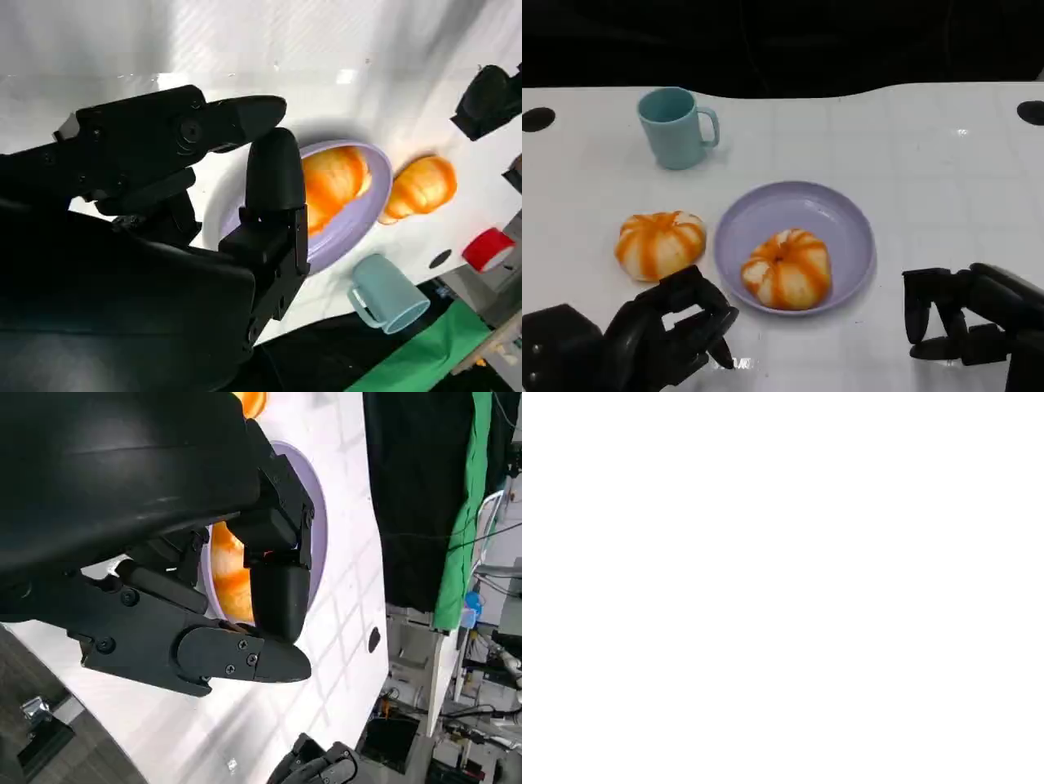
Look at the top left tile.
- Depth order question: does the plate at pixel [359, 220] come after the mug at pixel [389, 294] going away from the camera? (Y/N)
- N.
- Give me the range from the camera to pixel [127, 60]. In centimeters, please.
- 17.5 centimeters.
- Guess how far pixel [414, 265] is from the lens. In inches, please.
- It's roughly 23.9 inches from the lens.
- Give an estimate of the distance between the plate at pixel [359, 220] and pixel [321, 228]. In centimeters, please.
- The distance is about 11.0 centimeters.
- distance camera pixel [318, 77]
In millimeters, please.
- Maybe 240 millimeters.
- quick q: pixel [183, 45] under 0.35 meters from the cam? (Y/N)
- Y.
